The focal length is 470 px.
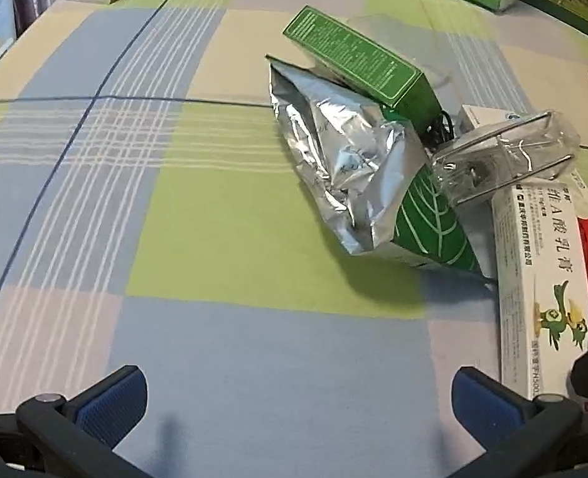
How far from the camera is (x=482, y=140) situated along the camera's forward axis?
0.226 m

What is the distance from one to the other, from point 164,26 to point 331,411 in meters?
0.378

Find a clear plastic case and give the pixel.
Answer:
[504,159]

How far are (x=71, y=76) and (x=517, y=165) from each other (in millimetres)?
336

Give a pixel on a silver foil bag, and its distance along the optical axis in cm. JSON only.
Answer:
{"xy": [347, 159], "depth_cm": 24.0}

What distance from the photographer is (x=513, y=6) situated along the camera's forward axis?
54.3cm

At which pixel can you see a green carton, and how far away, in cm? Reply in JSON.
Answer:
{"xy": [360, 58], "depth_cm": 28.5}

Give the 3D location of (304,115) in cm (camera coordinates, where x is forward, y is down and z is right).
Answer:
(26.6, -7.2, 0.6)

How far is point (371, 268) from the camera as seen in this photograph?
0.238 meters

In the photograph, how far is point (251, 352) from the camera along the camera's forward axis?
202mm

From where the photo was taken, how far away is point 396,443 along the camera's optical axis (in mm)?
176

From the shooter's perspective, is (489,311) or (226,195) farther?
(226,195)

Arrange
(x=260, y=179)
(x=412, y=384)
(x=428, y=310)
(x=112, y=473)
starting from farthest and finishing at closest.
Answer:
(x=260, y=179) → (x=428, y=310) → (x=412, y=384) → (x=112, y=473)

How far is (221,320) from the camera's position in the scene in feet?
0.693

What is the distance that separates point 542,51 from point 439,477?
0.482m

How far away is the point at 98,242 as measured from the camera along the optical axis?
236 millimetres

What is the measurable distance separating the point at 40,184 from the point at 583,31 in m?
0.683

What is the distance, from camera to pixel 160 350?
0.648 feet

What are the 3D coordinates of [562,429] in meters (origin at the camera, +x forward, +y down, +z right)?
(0.075, 0.037, 0.052)

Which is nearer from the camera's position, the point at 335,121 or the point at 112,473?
the point at 112,473
